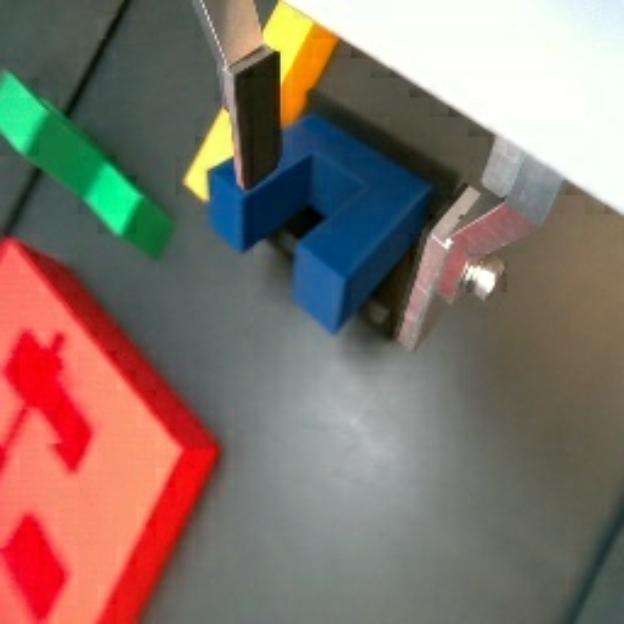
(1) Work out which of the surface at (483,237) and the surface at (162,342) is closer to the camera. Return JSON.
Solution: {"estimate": "surface at (483,237)"}
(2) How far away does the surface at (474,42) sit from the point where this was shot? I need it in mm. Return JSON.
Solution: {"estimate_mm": 64}
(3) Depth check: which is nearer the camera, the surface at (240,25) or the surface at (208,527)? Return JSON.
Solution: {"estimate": "surface at (240,25)"}
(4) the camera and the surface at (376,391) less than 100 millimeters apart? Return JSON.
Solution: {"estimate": false}
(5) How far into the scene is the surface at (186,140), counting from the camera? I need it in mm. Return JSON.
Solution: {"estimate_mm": 356}
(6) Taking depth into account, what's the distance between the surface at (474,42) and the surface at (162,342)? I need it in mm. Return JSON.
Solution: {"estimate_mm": 307}
